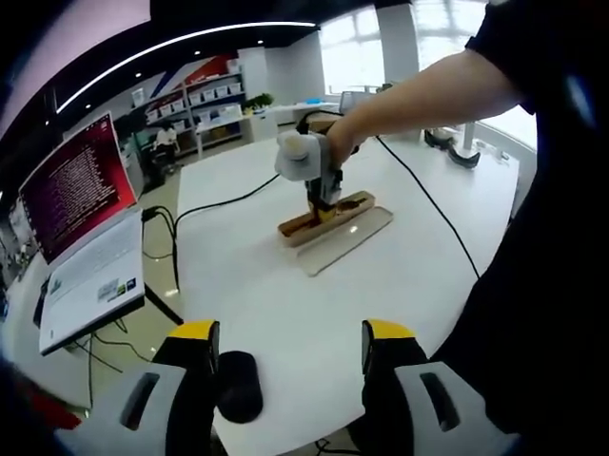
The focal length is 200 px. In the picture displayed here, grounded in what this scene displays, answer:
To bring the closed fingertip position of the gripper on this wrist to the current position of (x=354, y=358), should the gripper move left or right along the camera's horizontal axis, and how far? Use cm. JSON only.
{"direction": "right", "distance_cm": 6.8}

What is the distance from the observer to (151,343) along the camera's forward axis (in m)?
0.886

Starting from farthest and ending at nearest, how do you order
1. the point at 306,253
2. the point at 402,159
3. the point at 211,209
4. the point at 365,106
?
the point at 402,159 → the point at 211,209 → the point at 306,253 → the point at 365,106

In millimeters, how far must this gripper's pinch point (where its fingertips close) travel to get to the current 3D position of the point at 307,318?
153

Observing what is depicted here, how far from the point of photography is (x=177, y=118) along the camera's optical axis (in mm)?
3162

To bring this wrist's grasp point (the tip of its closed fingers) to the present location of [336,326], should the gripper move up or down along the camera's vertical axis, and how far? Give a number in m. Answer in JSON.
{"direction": "down", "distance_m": 0.077}

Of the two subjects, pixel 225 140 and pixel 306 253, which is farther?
pixel 225 140

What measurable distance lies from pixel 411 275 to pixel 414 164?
0.491 m

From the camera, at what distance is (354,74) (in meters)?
2.708

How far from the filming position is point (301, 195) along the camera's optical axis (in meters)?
0.509

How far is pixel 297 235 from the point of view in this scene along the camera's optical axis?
370 mm

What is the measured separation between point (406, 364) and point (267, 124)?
328.9cm

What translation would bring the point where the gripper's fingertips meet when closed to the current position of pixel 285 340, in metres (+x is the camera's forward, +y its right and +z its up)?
(0.113, -0.017, -0.094)

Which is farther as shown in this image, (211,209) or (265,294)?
(211,209)

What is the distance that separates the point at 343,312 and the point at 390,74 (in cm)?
341.7

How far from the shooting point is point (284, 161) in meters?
0.284

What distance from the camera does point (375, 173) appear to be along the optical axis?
0.566 meters

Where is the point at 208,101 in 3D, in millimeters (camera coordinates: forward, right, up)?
(3260, -1921, 2710)

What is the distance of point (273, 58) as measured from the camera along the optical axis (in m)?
3.018

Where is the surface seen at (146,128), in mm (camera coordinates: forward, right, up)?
(2911, -3275, 2160)

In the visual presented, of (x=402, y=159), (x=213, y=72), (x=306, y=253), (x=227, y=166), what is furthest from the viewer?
(x=213, y=72)

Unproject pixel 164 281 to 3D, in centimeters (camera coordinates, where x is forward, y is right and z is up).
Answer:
(123.0, -102.6, -38.4)

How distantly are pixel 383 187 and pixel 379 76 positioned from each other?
3.192 meters

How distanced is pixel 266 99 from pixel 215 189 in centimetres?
276.0

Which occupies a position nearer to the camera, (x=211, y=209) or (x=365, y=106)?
(x=365, y=106)

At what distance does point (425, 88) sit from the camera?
167 millimetres

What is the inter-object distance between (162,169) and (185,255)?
3695mm
